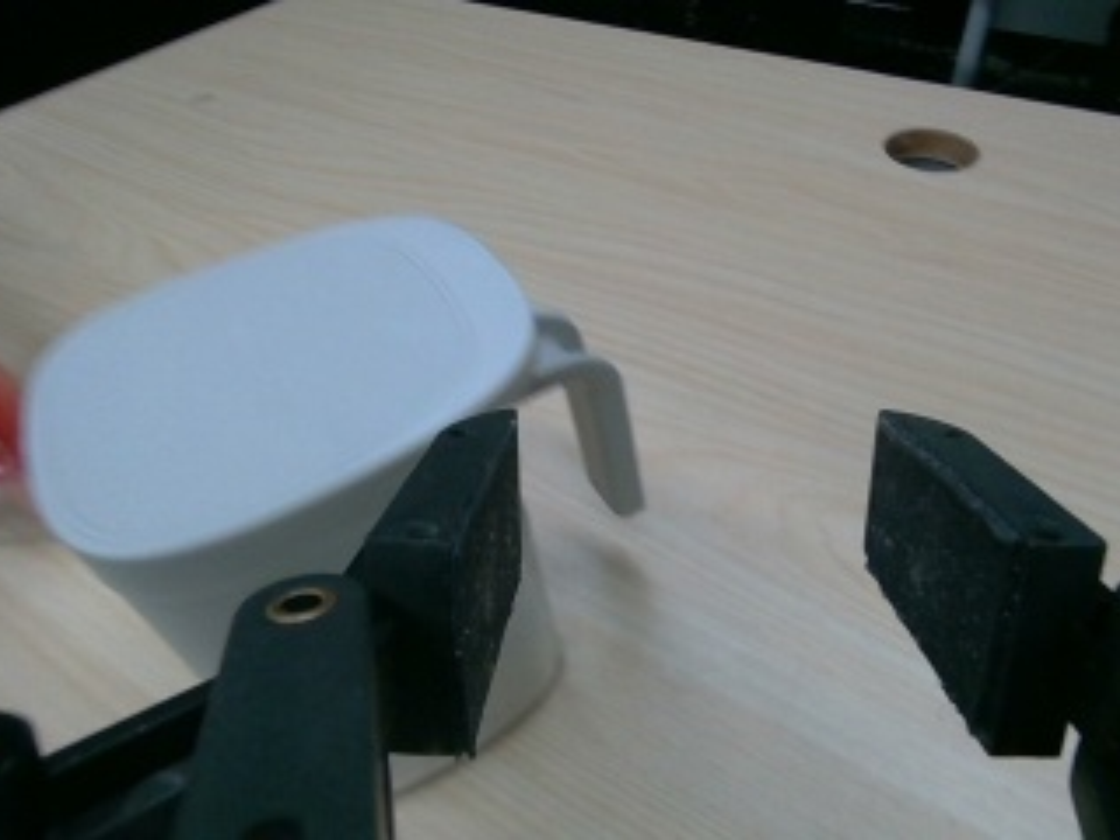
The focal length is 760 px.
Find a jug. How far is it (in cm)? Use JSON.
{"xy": [278, 404], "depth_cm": 13.4}
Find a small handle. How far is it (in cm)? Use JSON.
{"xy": [593, 421], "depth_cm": 19.0}
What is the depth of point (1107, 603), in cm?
6.9
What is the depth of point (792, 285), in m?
0.33
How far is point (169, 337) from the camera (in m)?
0.15
